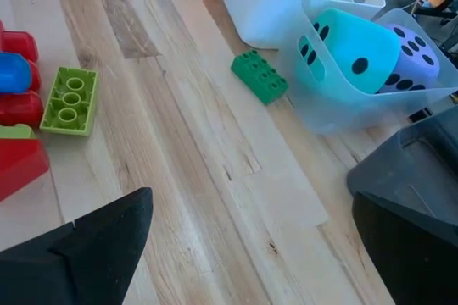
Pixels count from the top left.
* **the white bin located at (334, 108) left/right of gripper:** Right.
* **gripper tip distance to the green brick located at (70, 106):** 18.6 cm.
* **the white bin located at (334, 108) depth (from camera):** 28.5 cm.
